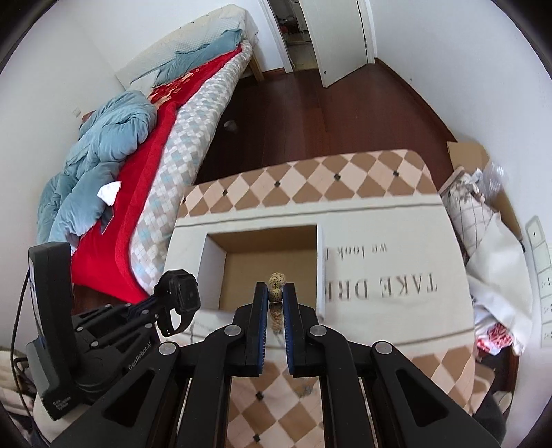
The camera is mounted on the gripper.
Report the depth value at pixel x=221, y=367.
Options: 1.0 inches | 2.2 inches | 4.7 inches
2.2 inches
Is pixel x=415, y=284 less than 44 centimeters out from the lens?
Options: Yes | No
Yes
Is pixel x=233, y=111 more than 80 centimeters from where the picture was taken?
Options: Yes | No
Yes
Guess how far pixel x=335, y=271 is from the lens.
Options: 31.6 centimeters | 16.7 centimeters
31.6 centimeters
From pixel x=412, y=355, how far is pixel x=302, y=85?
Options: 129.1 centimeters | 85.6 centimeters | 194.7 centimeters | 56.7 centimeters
194.7 centimeters
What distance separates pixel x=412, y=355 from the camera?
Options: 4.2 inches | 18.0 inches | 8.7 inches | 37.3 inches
8.7 inches
